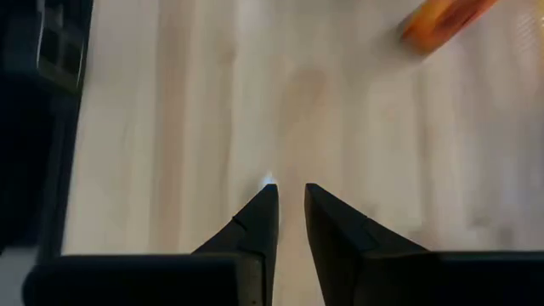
point (93, 113) observed depth ... 25.2 centimetres
nearer item, point (263, 225) vs point (278, 285) ... point (263, 225)
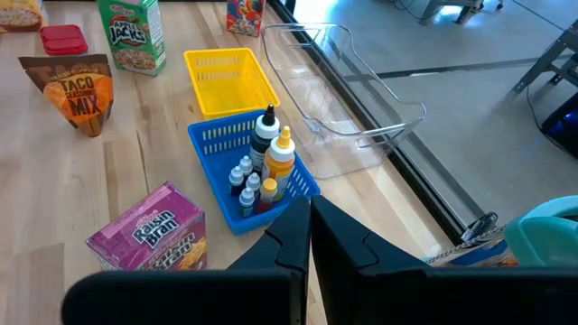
point (326, 186) observed depth ... 42.1 centimetres
nearer item, point (378, 64) vs point (30, 54) ... point (30, 54)
